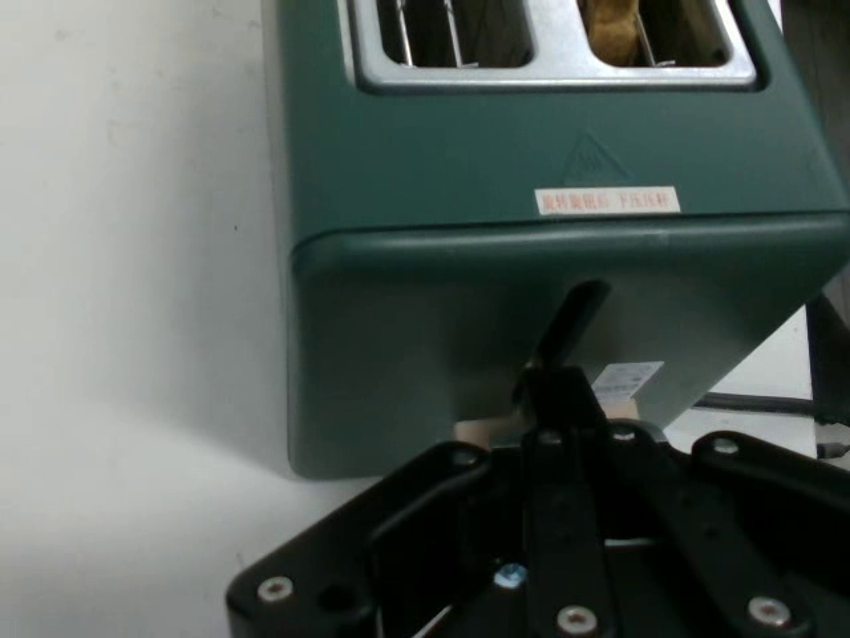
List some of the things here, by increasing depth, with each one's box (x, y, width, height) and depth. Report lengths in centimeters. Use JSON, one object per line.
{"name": "green toaster", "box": [266, 0, 584, 478], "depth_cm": 16.3}
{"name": "bread slice", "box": [584, 0, 55, 66], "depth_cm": 21.6}

